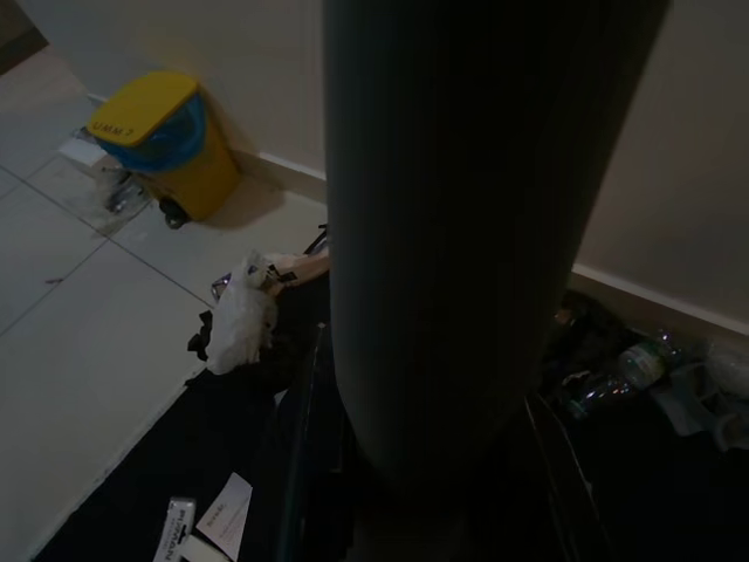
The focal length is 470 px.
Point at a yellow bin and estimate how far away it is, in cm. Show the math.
Pixel: (157, 128)
Endpoints: (125, 87), (224, 201)
Size in pixels = sqrt((224 - 125)^2 + (201 - 87)^2) = 151 px
Real size ≈ 26.3 cm
Depth = focal length * real size / size in pixels = 470 * 26.3 / 151 = 81.9 cm
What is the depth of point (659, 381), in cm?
51.5
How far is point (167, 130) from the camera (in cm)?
77.3
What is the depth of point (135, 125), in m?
0.776
